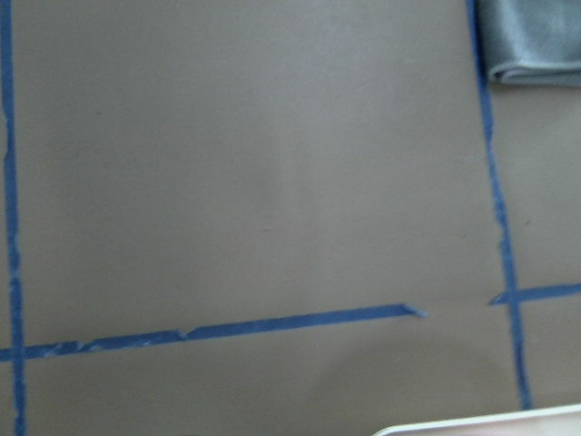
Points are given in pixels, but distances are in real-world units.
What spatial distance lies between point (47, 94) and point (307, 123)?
0.220 metres

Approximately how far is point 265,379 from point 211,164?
18.1 centimetres

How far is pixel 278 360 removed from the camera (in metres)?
0.339

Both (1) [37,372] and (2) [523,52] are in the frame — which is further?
(2) [523,52]

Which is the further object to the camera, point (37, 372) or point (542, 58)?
point (542, 58)

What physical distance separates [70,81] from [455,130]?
1.085 feet

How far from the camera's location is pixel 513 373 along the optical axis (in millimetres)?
343

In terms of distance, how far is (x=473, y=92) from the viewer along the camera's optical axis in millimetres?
365

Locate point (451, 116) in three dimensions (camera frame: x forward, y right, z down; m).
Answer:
(0.362, 0.138, -0.086)

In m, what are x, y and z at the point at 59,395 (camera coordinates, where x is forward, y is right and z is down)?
(0.330, -0.183, 0.141)

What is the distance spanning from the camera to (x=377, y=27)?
0.368 meters

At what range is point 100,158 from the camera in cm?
35.0

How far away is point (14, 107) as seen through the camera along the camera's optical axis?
35.1cm

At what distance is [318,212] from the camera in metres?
0.351

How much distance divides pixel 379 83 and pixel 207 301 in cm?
23.5

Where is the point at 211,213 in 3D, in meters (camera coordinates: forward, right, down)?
(0.348, -0.066, -0.002)

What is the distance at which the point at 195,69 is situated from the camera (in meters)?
0.359

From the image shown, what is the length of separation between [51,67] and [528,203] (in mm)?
422

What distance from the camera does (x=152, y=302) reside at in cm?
34.0

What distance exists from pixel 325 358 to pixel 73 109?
0.294m
